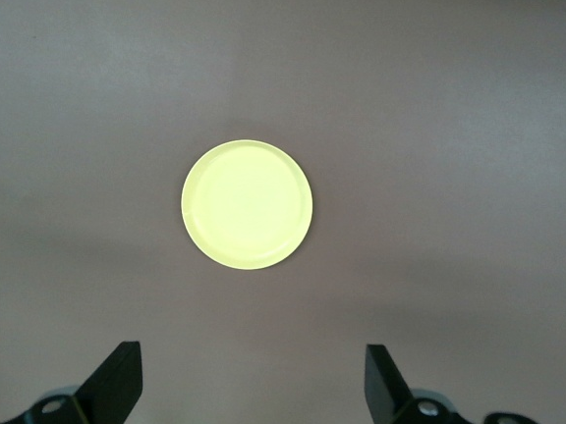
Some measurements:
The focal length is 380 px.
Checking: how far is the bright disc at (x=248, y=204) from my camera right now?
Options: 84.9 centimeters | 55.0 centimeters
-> 55.0 centimeters
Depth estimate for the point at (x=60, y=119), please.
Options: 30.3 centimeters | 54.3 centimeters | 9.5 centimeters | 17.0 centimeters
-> 54.3 centimeters
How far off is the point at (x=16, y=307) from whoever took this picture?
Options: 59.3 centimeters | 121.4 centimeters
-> 59.3 centimeters
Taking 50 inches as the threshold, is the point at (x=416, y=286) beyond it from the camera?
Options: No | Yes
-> No
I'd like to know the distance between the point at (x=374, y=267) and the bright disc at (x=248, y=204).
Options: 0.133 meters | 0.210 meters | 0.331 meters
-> 0.210 meters
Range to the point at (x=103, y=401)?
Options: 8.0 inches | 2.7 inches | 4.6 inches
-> 4.6 inches
